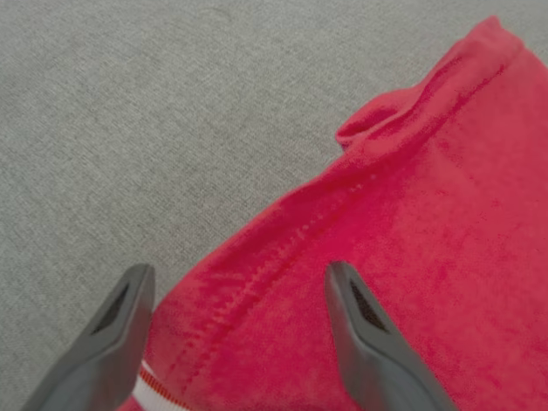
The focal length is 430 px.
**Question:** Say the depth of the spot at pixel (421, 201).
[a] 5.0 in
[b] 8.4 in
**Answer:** [a] 5.0 in

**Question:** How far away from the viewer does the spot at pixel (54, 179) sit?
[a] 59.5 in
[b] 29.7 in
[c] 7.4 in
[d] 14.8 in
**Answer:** [c] 7.4 in

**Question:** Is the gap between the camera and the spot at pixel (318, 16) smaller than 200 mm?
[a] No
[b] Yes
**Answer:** [a] No

